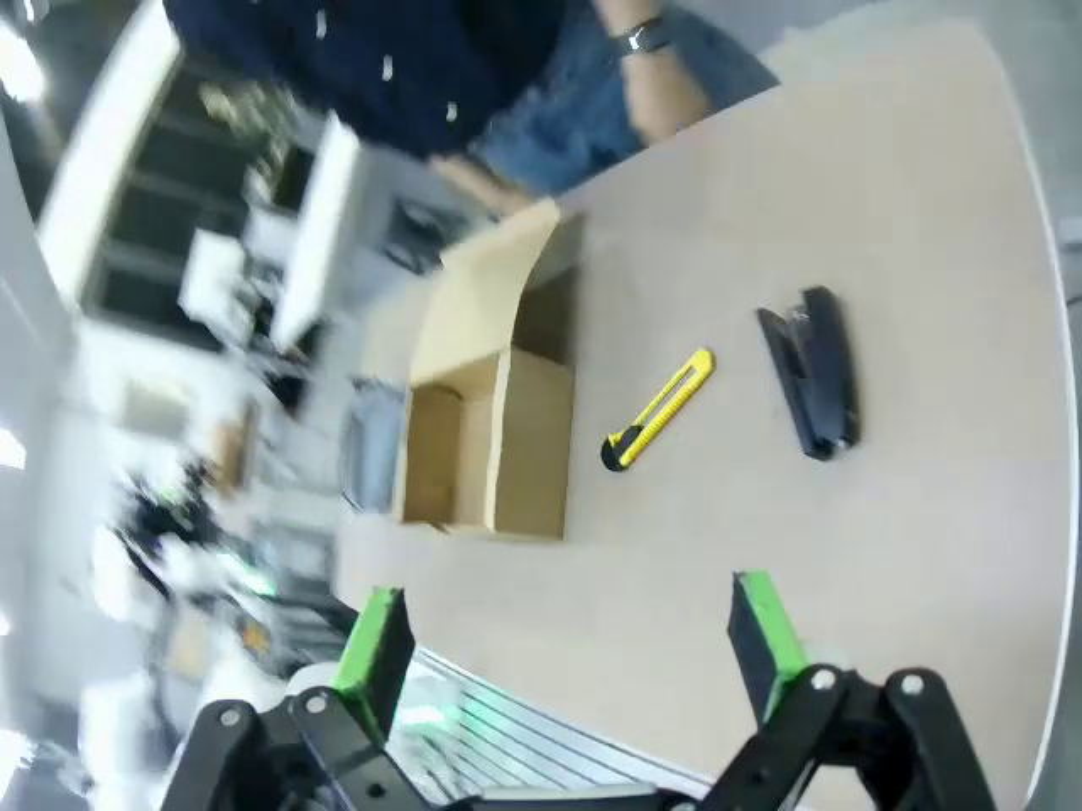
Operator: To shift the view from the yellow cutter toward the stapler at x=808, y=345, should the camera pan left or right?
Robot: right
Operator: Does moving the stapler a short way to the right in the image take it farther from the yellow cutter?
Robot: yes
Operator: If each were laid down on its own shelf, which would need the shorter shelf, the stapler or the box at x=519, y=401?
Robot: the stapler
